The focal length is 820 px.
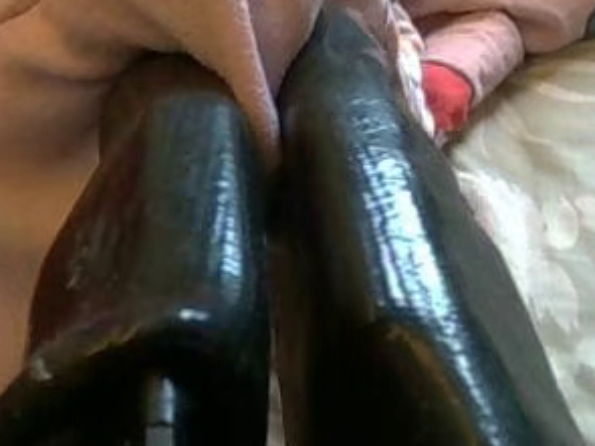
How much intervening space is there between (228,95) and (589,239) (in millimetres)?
406

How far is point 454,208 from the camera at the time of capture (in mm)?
73

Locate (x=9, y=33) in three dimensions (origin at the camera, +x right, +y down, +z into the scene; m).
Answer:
(-0.035, -0.023, 0.093)

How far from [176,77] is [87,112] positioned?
2.2cm

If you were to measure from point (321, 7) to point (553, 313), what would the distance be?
365mm

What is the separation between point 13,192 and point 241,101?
0.045 meters

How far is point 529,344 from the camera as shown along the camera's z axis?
75 millimetres

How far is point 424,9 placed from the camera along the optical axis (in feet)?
1.630

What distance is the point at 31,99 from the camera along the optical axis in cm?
9.5

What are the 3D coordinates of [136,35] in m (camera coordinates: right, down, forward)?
(-0.017, -0.019, 0.080)

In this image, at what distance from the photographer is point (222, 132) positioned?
0.071 m

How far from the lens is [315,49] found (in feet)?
0.280

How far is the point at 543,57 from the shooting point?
529 mm

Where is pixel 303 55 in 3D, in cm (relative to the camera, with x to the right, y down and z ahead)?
(0.0, -1.8, 8.5)

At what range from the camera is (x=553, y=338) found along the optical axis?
412 millimetres

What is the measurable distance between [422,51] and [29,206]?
400mm

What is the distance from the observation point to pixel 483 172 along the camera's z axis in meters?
0.476
